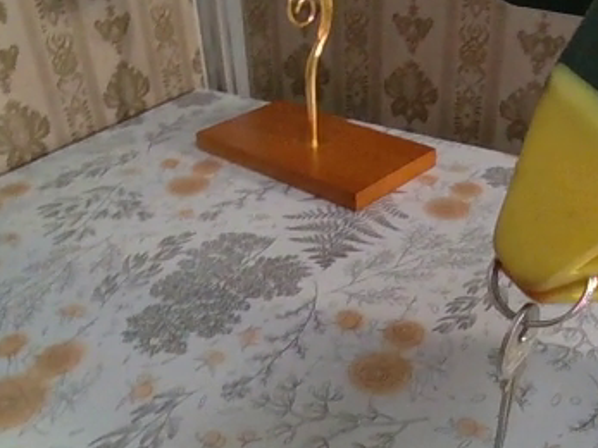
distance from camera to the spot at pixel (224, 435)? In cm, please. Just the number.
36.7

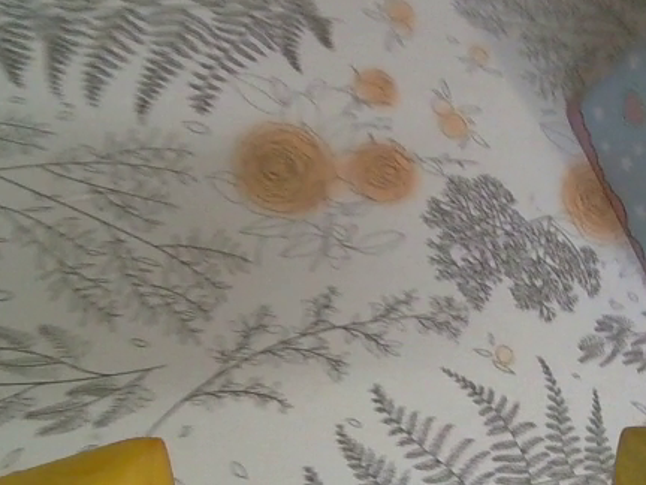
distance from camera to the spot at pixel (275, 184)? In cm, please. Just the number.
23.2

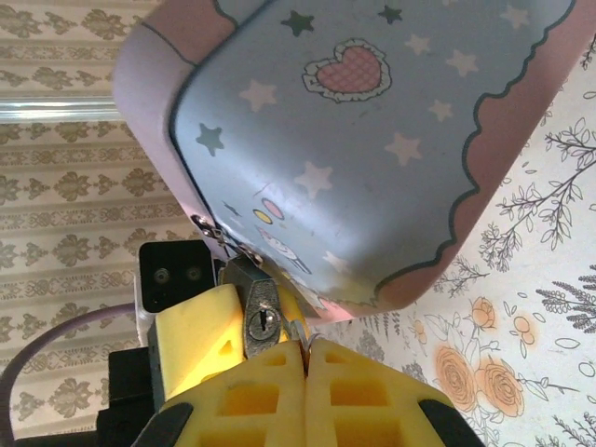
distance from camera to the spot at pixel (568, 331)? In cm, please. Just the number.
15.1

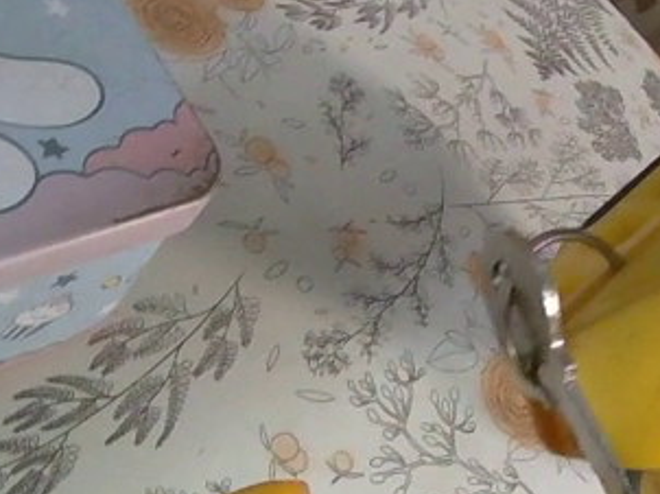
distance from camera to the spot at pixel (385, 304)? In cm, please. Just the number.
32.2

